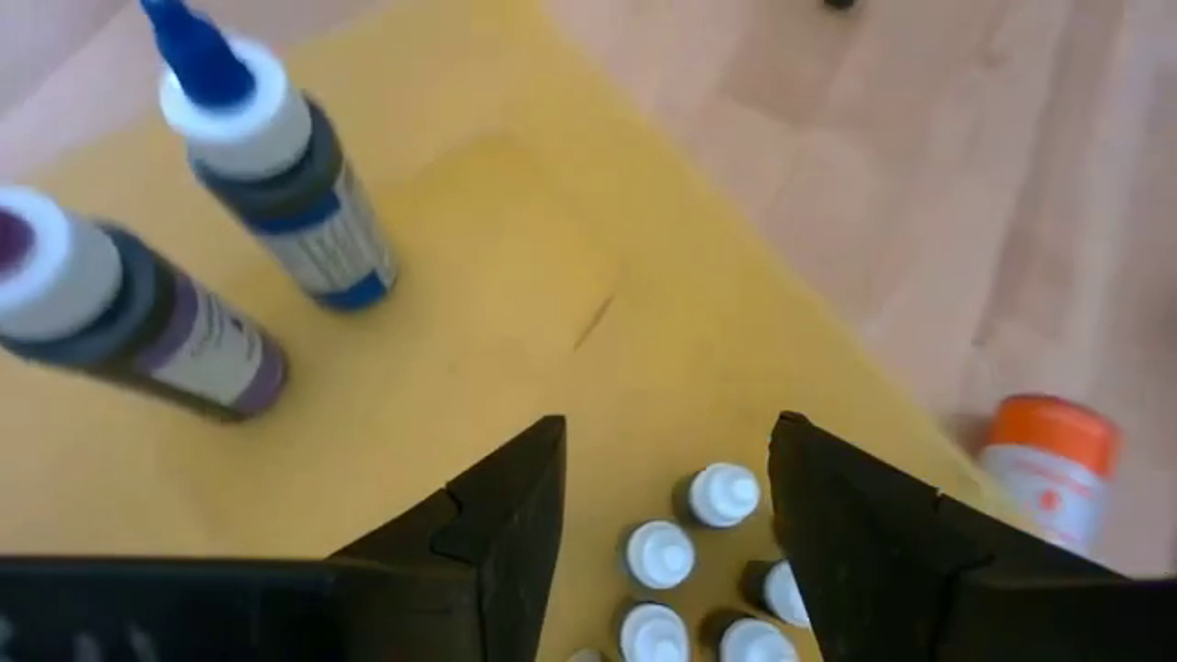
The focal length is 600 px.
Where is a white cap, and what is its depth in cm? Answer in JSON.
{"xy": [59, 254], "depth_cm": 11.6}
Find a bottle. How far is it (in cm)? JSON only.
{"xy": [267, 162], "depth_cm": 13.5}
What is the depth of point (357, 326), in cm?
21.4
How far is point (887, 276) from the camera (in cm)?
24.5
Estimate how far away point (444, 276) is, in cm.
22.3
